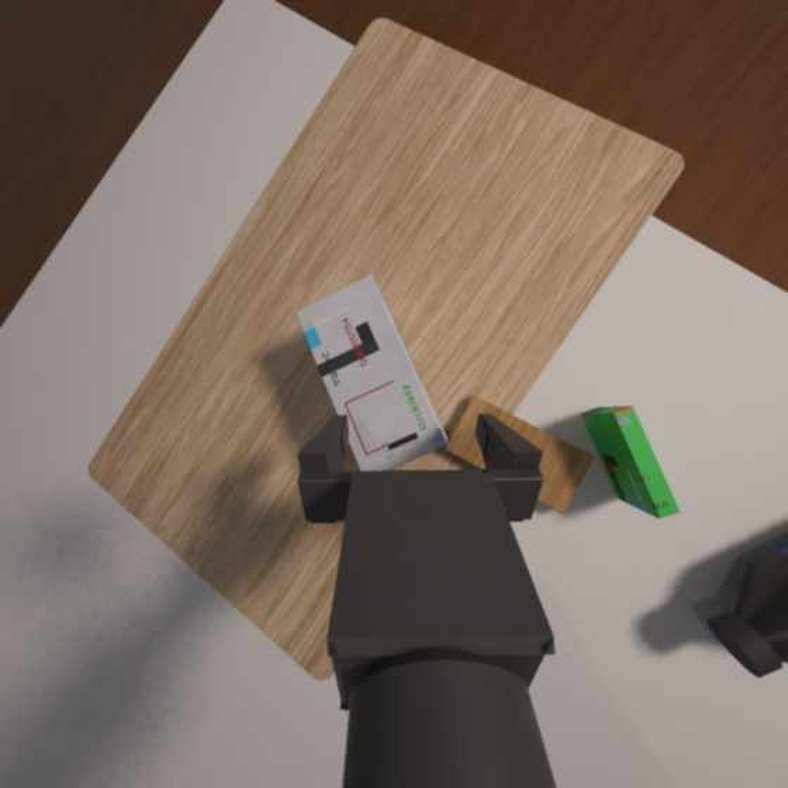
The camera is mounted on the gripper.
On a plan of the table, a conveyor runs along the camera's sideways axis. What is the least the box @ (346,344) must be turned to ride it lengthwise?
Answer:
66°
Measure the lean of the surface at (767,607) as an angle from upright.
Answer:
19°
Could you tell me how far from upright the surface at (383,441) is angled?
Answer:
90°
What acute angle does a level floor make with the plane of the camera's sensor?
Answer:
9°
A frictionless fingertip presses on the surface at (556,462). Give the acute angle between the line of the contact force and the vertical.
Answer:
0°
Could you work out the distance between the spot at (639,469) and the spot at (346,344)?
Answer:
0.197 metres
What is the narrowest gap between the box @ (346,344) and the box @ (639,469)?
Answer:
0.103 metres
